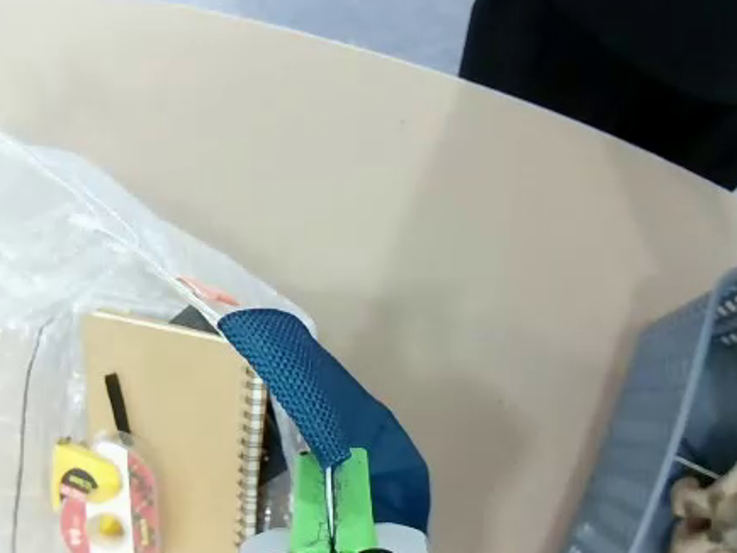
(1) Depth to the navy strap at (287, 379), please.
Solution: 0.132 metres.
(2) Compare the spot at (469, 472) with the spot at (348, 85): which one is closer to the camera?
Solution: The spot at (469, 472).
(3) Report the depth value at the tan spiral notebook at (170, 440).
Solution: 0.332 metres.
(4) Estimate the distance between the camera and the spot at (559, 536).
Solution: 0.327 metres.
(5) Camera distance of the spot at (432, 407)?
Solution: 0.353 metres.
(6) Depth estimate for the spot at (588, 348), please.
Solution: 0.343 metres.
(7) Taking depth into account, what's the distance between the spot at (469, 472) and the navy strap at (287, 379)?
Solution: 0.241 metres.
